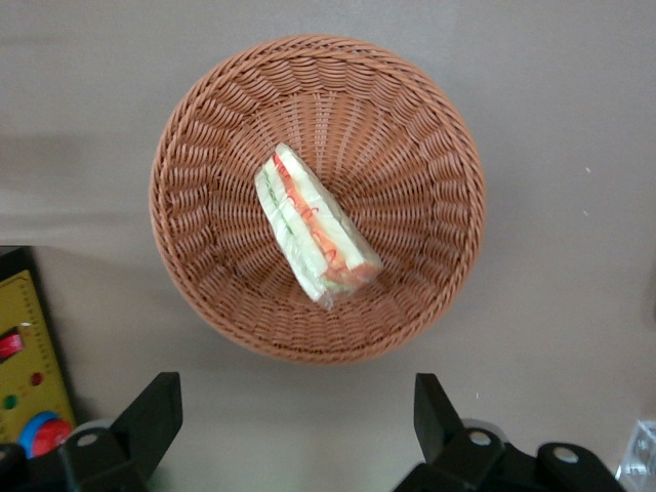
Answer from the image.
What's the 3D distance pixel (x=431, y=321) to pixel (x=107, y=373)? -> I'd say 38.8 cm.
I want to know how far pixel (x=409, y=30) is from the camera. -> 34.2 cm or so.
Could you check if pixel (x=411, y=352) is closer to the camera than 79 cm? -> yes
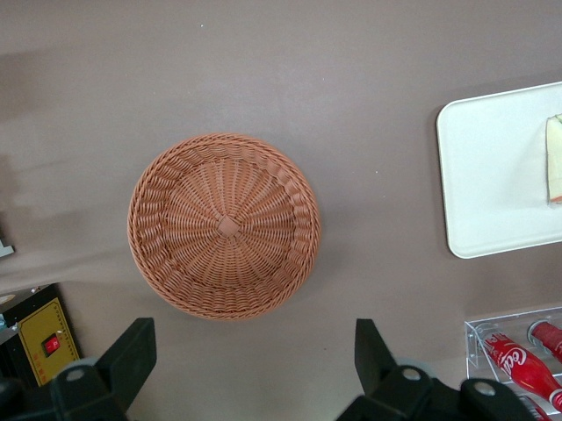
What's the 3D distance pixel (x=116, y=153) to pixel (x=198, y=342)? -> I'd say 35.3 cm.
I want to know how far pixel (x=116, y=153) is from the camera. -> 54.6 cm or so.
Could you check if pixel (x=303, y=395) is closer to the camera than 40 cm? -> no
